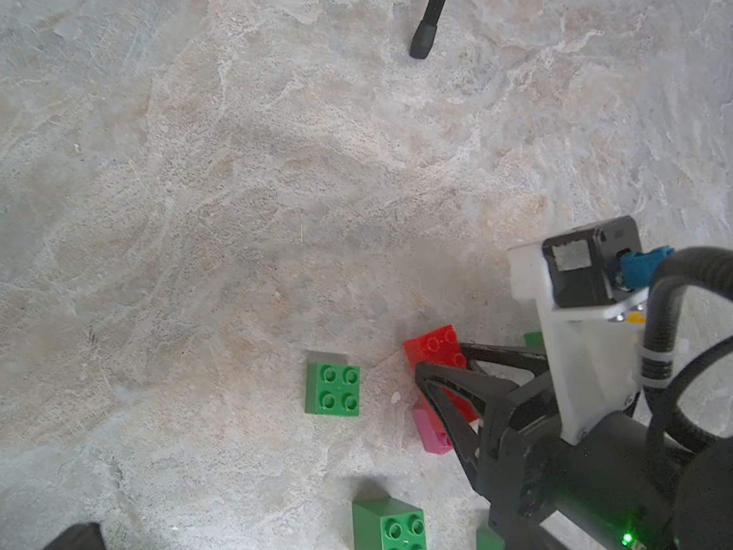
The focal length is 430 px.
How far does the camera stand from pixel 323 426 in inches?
11.34

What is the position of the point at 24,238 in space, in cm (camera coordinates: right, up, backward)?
(-19.9, 2.0, -22.6)

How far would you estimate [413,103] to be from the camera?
1.262ft

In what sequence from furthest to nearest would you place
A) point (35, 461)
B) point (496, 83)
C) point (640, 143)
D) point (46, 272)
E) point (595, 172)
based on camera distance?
point (640, 143)
point (595, 172)
point (496, 83)
point (46, 272)
point (35, 461)

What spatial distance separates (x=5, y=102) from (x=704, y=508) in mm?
368

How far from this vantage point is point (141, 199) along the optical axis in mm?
262

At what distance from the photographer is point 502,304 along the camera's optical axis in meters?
0.384

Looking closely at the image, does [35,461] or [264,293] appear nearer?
[35,461]

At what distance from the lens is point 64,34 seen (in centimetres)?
26.1

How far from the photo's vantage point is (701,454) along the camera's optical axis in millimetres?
145

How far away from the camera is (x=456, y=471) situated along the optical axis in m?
0.330

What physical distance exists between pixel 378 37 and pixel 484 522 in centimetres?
37.5

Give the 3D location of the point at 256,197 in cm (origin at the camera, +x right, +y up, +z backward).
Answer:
(-8.0, 5.0, -29.9)

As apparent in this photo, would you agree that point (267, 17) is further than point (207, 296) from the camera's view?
Yes

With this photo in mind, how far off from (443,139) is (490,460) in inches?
9.98

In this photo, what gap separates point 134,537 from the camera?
0.221 metres

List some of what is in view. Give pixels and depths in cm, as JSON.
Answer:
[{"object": "pink brick", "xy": [431, 432], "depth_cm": 30.8}]

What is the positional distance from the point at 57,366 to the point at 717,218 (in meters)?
0.672
